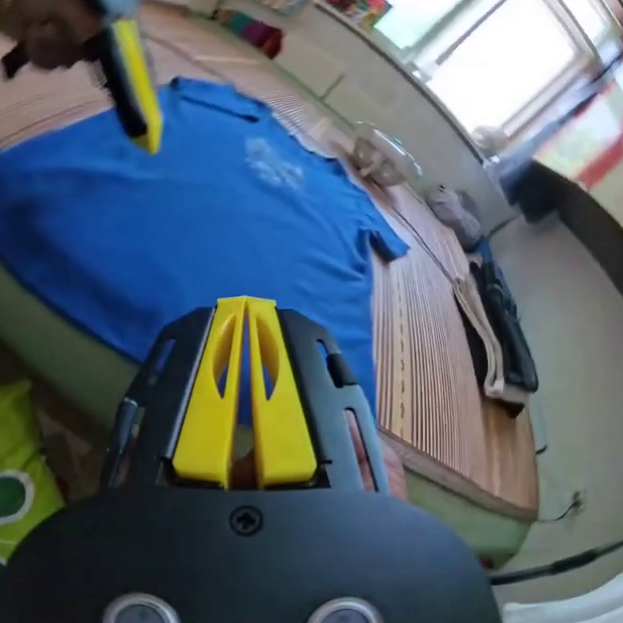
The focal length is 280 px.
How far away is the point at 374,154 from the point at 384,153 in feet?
0.170

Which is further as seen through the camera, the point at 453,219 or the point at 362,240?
the point at 453,219

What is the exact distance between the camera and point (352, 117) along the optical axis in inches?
81.44

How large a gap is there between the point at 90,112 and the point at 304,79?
7.367 feet

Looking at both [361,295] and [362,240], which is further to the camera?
[362,240]

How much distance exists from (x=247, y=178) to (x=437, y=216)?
6.716 feet

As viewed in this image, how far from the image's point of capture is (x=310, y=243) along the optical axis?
0.577 meters

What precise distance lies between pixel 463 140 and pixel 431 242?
1443 millimetres

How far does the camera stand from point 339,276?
595 mm

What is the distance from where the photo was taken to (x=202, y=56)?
0.867m

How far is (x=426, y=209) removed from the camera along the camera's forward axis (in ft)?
6.648

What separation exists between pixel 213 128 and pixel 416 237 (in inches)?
39.46

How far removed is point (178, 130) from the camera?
45.3 centimetres

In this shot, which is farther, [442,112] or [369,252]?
[442,112]

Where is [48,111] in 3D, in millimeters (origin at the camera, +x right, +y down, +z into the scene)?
(-417, -345, 256)

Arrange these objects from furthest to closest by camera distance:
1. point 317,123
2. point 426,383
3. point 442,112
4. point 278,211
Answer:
1. point 442,112
2. point 317,123
3. point 426,383
4. point 278,211

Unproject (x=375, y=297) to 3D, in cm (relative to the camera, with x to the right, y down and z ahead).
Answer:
(15.0, -3.2, 66.0)

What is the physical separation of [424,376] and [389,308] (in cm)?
18.4

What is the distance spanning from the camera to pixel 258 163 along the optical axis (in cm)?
59.0

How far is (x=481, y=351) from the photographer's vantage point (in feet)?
3.138

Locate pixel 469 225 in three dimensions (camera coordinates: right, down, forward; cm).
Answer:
(136.3, -69.7, 219.4)

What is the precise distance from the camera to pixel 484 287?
41.80 inches

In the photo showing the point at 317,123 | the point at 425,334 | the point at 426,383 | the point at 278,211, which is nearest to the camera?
the point at 278,211
